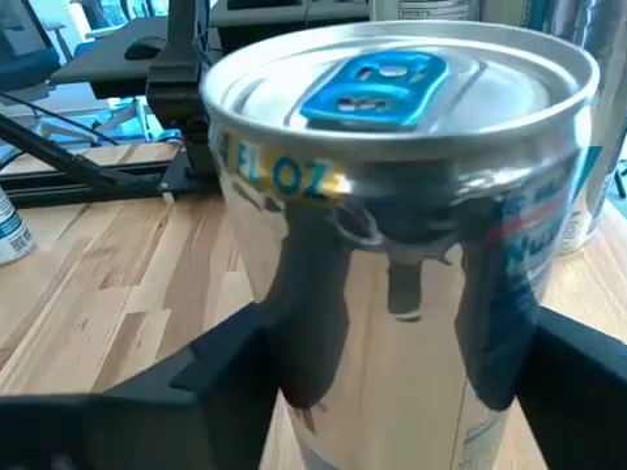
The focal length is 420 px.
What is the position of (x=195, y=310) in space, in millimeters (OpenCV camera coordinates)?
(-113, 73, 426)

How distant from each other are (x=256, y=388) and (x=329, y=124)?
51mm

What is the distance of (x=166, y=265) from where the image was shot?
489 mm

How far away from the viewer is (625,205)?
1806 mm

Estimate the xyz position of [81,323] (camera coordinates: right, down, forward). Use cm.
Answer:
(-22.0, 8.5, 43.2)

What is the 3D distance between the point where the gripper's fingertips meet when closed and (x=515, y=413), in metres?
0.09

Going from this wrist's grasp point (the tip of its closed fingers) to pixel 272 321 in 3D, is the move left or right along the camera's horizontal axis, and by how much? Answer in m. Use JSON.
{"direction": "left", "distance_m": 0.031}

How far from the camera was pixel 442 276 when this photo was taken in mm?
59

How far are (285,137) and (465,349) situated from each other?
0.145 feet

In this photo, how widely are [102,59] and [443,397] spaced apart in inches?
44.97

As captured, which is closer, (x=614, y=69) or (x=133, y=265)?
(x=614, y=69)

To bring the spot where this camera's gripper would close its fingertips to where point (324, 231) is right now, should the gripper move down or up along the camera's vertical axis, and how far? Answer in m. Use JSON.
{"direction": "up", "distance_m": 0.019}

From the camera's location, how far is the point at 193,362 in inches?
2.73

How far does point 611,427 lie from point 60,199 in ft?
2.26

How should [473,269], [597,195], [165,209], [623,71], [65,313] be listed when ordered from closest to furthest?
[473,269] → [623,71] → [597,195] → [65,313] → [165,209]

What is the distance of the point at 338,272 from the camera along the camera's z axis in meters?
0.06

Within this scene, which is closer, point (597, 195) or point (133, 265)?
point (597, 195)

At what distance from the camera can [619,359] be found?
6.4 centimetres

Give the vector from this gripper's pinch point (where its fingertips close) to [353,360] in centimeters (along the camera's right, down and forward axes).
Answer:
(-1.7, 0.3, -3.7)

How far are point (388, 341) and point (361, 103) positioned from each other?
0.04 m

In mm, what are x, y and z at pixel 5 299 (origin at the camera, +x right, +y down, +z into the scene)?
(-316, 67, 474)

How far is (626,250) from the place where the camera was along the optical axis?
8.23 inches

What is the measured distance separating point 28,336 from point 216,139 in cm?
45.2

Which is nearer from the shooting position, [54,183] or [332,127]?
[332,127]

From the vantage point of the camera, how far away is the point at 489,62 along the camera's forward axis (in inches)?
3.01

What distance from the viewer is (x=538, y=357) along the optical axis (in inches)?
3.15

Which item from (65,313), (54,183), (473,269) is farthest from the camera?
(54,183)
